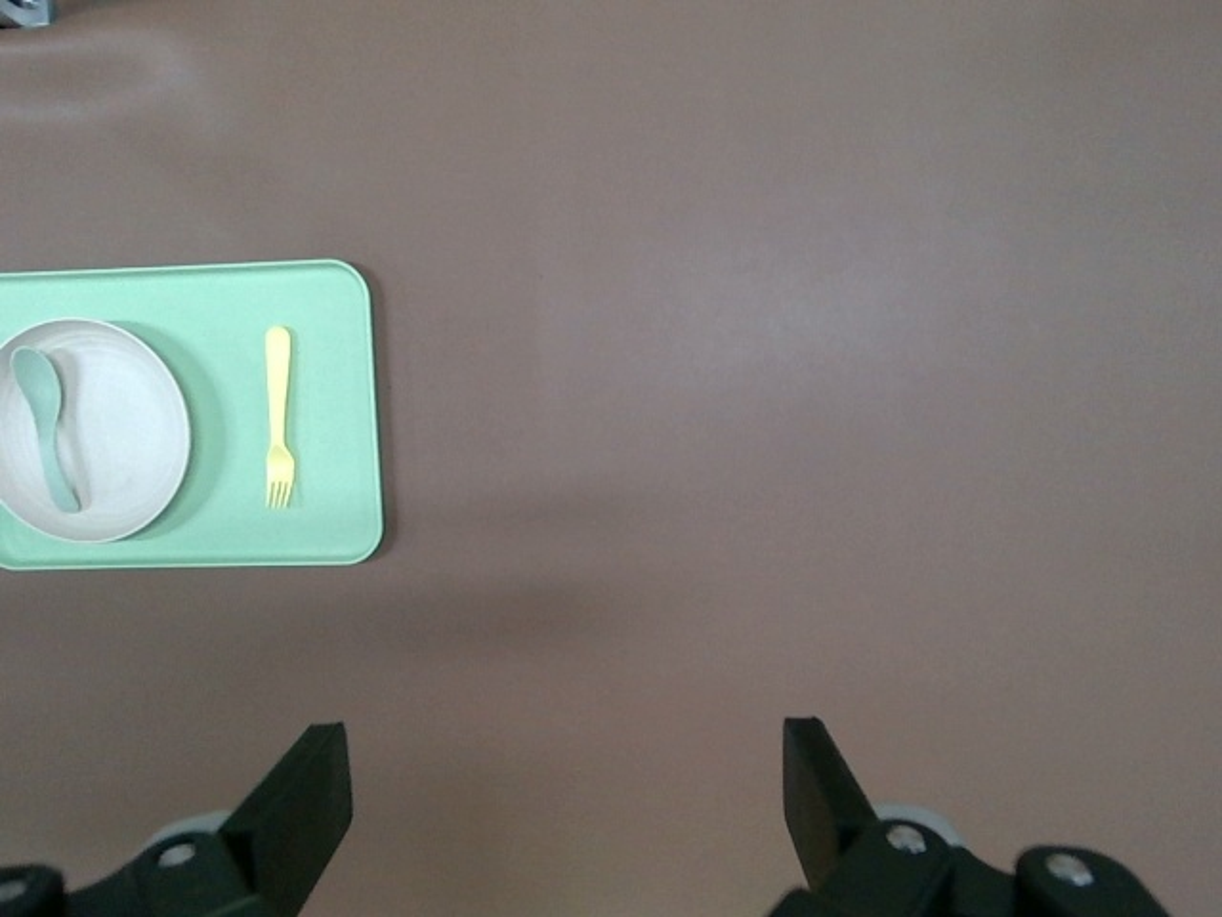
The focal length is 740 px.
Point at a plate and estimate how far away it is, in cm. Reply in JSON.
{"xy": [125, 428], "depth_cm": 65.6}
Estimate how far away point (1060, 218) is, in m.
0.596
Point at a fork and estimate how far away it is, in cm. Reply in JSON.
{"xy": [281, 469], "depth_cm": 65.4}
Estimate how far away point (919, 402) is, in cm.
61.8
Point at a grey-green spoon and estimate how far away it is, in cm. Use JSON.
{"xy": [35, 373], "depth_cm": 63.6}
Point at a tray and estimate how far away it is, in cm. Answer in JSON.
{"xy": [205, 316], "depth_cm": 64.5}
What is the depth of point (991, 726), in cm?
64.2
